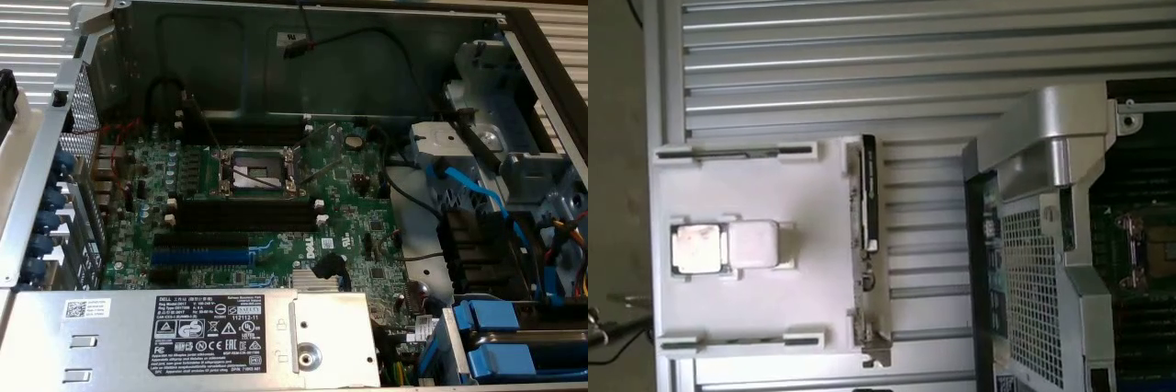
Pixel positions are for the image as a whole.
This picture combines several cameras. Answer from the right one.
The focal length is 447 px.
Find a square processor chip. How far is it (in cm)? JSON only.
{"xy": [699, 246], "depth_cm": 39.3}
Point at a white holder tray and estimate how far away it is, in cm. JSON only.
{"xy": [762, 185], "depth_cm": 40.8}
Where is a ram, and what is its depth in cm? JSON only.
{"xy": [867, 201], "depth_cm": 33.4}
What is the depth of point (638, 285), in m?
1.279
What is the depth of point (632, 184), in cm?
129.2
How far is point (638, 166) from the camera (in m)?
1.294
